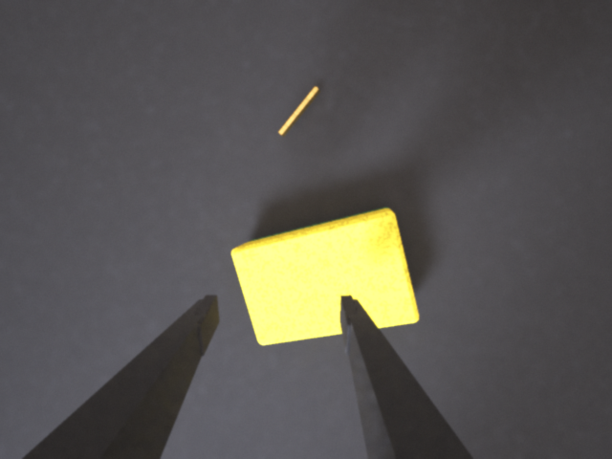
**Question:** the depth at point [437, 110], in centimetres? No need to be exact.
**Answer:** 15cm or so.

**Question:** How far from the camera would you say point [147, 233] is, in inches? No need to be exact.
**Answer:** 8in or so.

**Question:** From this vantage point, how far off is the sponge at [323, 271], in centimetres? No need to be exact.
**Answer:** 15cm from the camera.

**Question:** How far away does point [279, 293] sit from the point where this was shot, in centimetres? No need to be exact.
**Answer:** Close to 15cm.

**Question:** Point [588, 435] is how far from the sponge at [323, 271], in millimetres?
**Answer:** It's about 174mm.

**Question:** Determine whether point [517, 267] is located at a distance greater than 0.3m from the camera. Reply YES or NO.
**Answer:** NO

